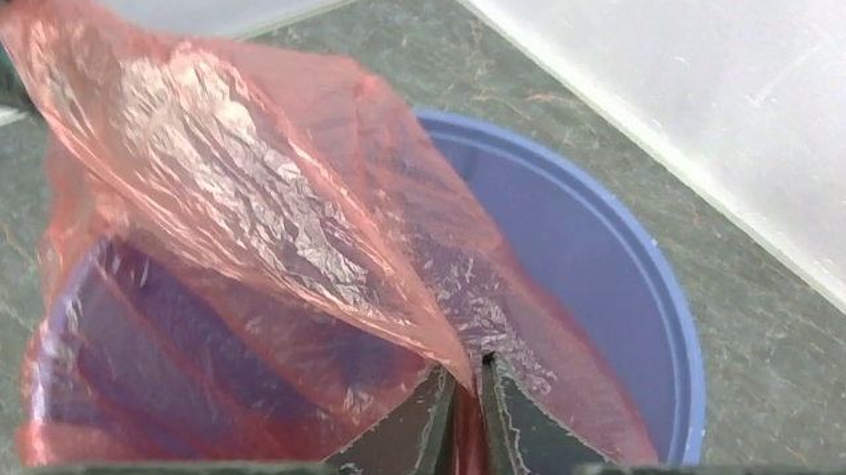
At what distance from the camera does the trash bag at 280,264 appear? Use inches.
Answer:
6.3 in.
I need the approach-axis distance from the fingertips to the bucket at 582,244. Use inches.
Answer:
4.6 in.
Which direction and how far sideways to align the fingertips with the trash bag at 280,264? Use inches.
Answer:
Left 2.1 in.
My fingers vs the bucket at 582,244: how far apart, left to right? Use inches.
Answer:
Right 2.1 in.
